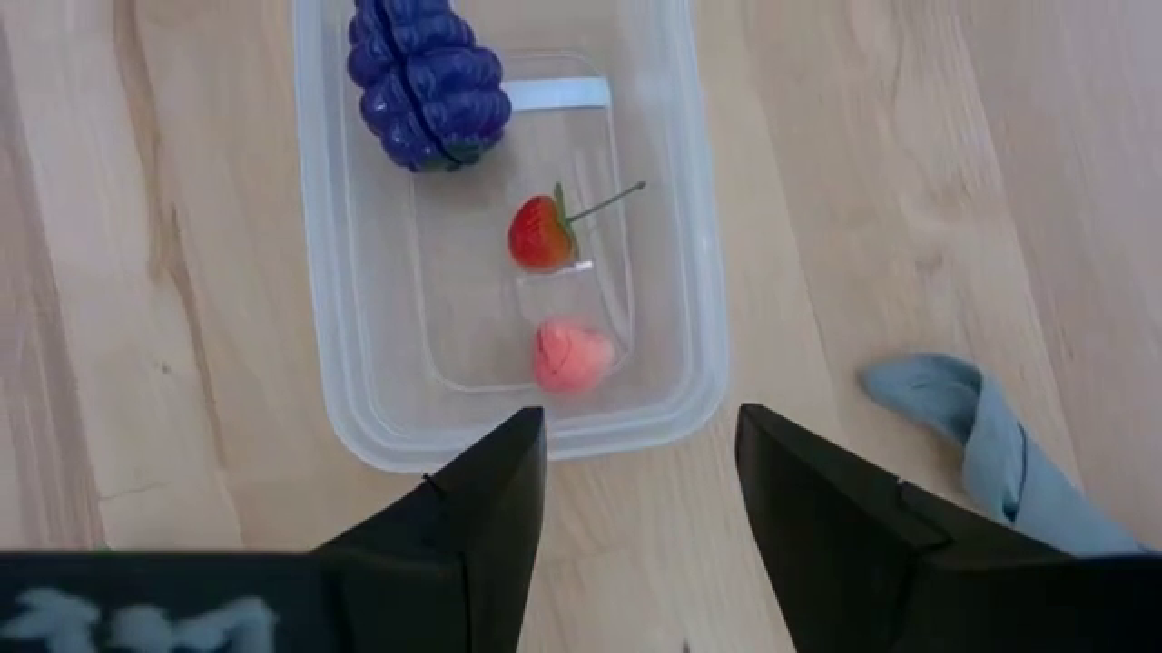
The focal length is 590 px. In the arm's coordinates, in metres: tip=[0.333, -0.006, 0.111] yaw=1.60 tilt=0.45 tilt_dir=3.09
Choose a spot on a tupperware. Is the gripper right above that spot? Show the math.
Tupperware: at (429, 307)
Where the gripper would land: (600, 403)
Gap right in the picture ≈ -0.066 m
Gap up in the picture ≈ 0.037 m
Picture right, in the arm's axes = (cos(yaw), sin(yaw)) = (cos(1.60), sin(1.60)) = (-0.029, 1.000)
Picture up, in the arm's axes = (-sin(yaw), cos(yaw)) = (-1.000, -0.029)
Move = gap right × picture right + gap up × picture up = -0.066 × (-0.029, 1.000) + 0.037 × (-1.000, -0.029) = (-0.035, -0.067) m
Goal = tip + move = (0.333, -0.006) + (-0.035, -0.067) = (0.298, -0.073) m
Distance to move = √((-0.035)² + (-0.067)²) = 0.076 m
Lined up (within 0.02 m)? 0.076 ≥ 0.02, so no
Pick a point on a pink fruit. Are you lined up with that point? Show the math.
Pink fruit: at (574, 347)
Where the gripper would land: (600, 403)
Gap right in the picture ≈ -0.010 m
Gap up in the picture ≈ 0.020 m
Picture right, in the arm's axes = (cos(yaw), sin(yaw)) = (cos(1.60), sin(1.60)) = (-0.029, 1.000)
Picture up, in the arm's axes = (-sin(yaw), cos(yaw)) = (-1.000, -0.029)
Move = gap right × picture right + gap up × picture up = -0.010 × (-0.029, 1.000) + 0.020 × (-1.000, -0.029) = (-0.020, -0.011) m
Goal = tip + move = (0.333, -0.006) + (-0.020, -0.011) = (0.313, -0.017) m
Distance to move = √((-0.020)² + (-0.011)²) = 0.023 m
Lined up (within 0.02 m)? 0.023 ≥ 0.02, so no
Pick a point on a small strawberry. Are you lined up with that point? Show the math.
Small strawberry: at (541, 238)
Where the gripper would land: (600, 403)
Gap right in the picture ≈ -0.022 m
Gap up in the picture ≈ 0.060 m
Picture right, in the arm's axes = (cos(yaw), sin(yaw)) = (cos(1.60), sin(1.60)) = (-0.029, 1.000)
Picture up, in the arm's axes = (-sin(yaw), cos(yaw)) = (-1.000, -0.029)
Move = gap right × picture right + gap up × picture up = -0.022 × (-0.029, 1.000) + 0.060 × (-1.000, -0.029) = (-0.059, -0.024) m
Goal = tip + move = (0.333, -0.006) + (-0.059, -0.024) = (0.274, -0.030) m
Distance to move = √((-0.059)² + (-0.024)²) = 0.064 m
Lined up (within 0.02 m)? 0.064 ≥ 0.02, so no
